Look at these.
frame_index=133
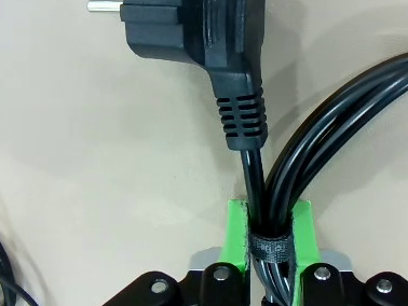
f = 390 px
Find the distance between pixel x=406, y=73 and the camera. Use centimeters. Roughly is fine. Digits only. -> 11
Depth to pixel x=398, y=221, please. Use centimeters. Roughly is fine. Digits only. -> 15
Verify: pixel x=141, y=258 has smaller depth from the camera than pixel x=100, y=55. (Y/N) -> N
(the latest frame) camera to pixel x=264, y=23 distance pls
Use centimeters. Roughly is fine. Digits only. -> 13
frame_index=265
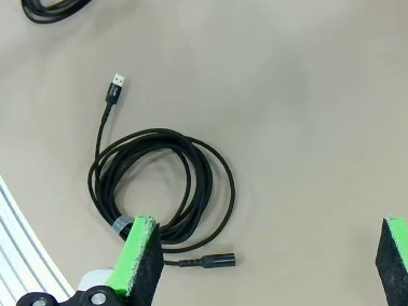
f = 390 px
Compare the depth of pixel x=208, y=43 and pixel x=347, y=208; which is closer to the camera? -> pixel x=347, y=208
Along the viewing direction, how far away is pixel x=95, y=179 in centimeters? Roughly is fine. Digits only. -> 41
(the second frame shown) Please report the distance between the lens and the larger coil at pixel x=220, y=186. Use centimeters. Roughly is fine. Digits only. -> 41
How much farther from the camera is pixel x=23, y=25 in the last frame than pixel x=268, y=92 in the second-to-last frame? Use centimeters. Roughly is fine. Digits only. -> 37
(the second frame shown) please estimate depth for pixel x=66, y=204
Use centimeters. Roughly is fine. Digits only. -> 42
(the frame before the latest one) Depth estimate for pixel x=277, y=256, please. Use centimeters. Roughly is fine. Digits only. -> 14
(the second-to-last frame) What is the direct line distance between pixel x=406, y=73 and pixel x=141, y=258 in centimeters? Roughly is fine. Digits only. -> 14
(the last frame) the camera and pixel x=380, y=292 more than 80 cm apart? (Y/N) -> N
